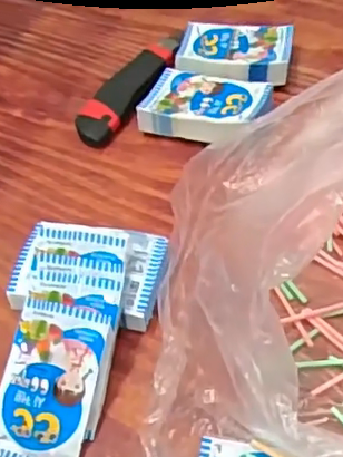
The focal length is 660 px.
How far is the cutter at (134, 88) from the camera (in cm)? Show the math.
Edges: (178, 30), (85, 144)
Actual size across the view ≈ 13.9 cm
Apparent size = √((178 - 85)² + (144 - 30)²) = 147 px
Distance = focal length · actual size / apparent size = 660 · 13.9 / 147 = 62.4 cm
